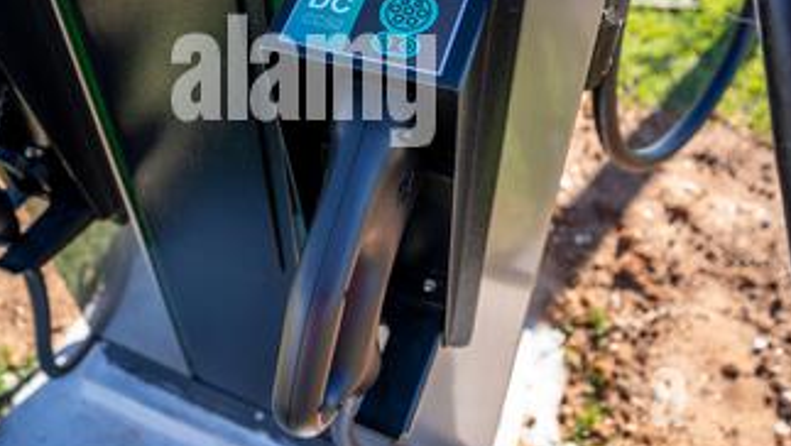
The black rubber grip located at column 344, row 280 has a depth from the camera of 28 in.
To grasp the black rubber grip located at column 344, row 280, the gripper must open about 2 in.
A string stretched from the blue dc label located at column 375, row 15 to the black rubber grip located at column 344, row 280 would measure 7 in.
